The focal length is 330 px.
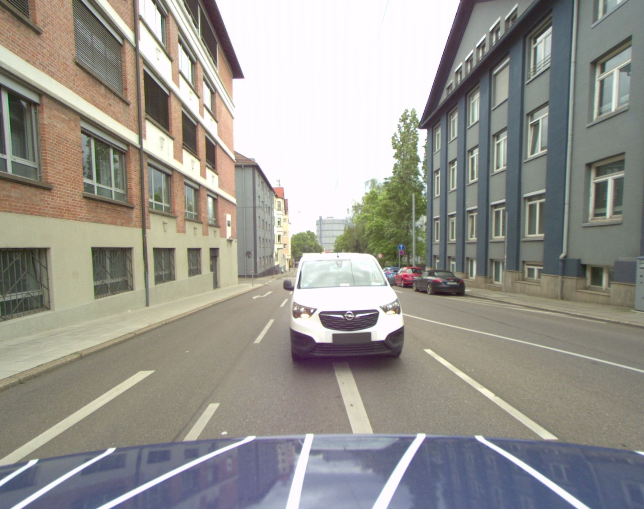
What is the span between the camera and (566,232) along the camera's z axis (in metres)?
13.8

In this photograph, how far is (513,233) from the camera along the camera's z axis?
56.6 ft

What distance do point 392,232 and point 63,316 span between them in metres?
36.6

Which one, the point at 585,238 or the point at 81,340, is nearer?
the point at 81,340

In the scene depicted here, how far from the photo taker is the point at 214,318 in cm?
1116

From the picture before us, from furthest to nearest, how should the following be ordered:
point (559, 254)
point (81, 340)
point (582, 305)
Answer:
point (559, 254)
point (582, 305)
point (81, 340)

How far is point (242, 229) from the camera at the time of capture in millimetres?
39973

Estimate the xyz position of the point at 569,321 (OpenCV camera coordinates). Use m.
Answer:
(7.43, 2.04, 10.17)

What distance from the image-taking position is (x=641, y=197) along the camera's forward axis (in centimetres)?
1095

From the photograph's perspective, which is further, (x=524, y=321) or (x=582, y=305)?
(x=582, y=305)

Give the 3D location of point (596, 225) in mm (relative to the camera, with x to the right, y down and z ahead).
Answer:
(10033, -1030, 12612)

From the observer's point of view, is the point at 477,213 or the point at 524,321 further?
the point at 477,213

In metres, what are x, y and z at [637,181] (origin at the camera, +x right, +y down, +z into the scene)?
(10.07, -2.31, 11.12)

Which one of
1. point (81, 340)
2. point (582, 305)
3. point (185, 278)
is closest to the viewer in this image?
point (81, 340)

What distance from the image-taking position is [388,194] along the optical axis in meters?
47.6

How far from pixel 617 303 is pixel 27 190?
1741cm

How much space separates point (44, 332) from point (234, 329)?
4.48 meters

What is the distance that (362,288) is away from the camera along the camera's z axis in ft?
22.0

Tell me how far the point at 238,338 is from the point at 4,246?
529cm

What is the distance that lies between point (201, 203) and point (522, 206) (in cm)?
1730

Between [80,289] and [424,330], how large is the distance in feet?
30.6

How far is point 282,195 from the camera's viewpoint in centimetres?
7684

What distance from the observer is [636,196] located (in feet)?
36.3
